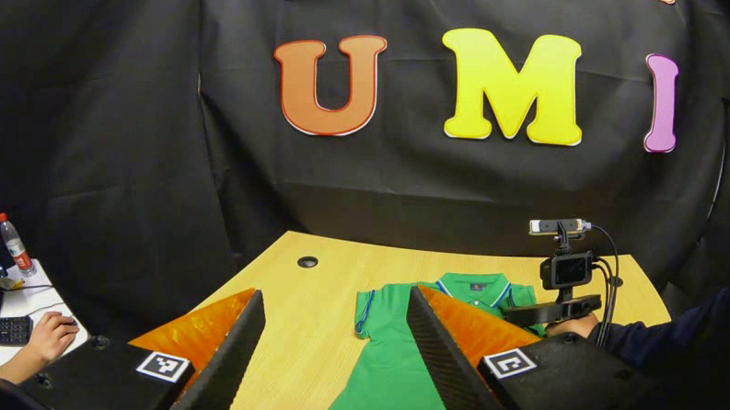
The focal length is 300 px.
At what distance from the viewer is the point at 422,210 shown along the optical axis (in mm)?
723

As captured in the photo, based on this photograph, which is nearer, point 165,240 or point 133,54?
point 133,54

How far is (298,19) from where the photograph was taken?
1.918ft

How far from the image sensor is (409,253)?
2.509 ft

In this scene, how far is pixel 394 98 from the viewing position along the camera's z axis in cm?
61.8

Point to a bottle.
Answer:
[14,243]

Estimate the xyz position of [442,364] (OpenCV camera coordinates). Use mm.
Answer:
(31, 72, 98)

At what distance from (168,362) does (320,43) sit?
0.733 m

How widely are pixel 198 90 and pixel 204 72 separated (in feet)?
0.220

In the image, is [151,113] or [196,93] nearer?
[151,113]

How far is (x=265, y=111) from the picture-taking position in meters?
0.699

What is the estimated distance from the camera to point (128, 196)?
558 millimetres

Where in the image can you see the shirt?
(398, 399)

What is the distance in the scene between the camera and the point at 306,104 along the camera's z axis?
0.672 meters

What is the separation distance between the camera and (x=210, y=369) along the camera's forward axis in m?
0.074

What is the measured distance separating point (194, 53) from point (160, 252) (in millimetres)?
644

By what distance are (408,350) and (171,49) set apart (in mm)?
943

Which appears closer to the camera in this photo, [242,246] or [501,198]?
[501,198]

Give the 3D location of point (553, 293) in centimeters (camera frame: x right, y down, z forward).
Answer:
(42.8, 23.9, 54.2)
